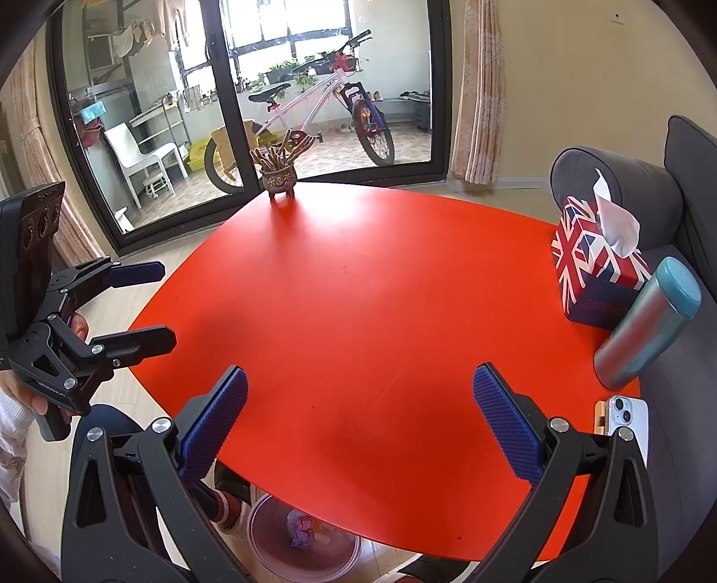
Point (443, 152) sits 1398 mm from the camera.
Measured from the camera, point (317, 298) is 349 mm away.
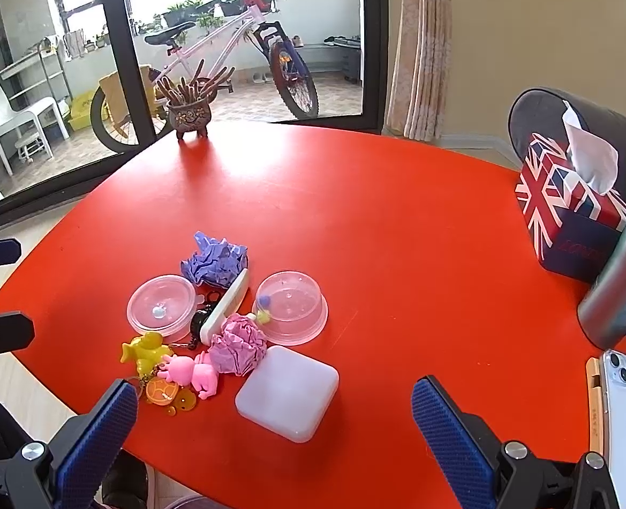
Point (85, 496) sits 53 mm from the camera.
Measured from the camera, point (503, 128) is 1463 mm away.
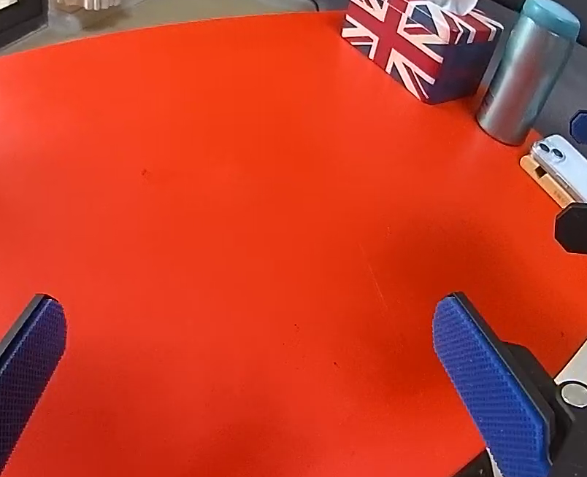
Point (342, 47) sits 520 mm from the camera.
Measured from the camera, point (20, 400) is 79 mm away.
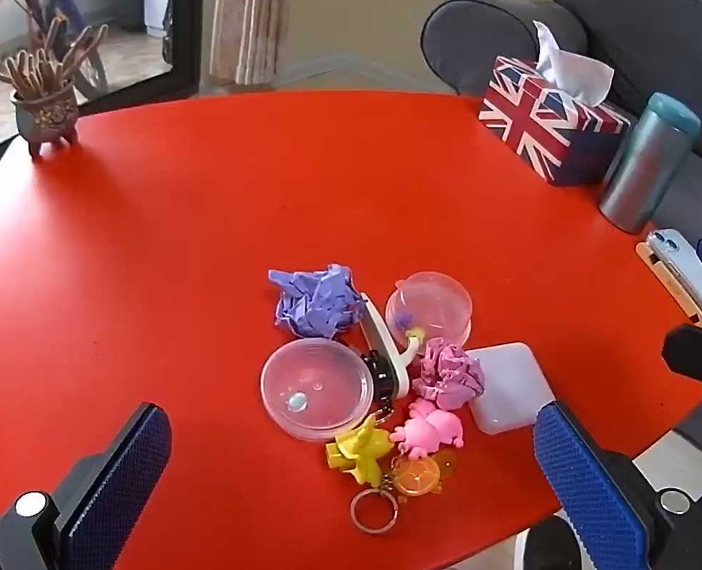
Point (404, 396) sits 261 mm from the camera.
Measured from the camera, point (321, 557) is 187 mm away.
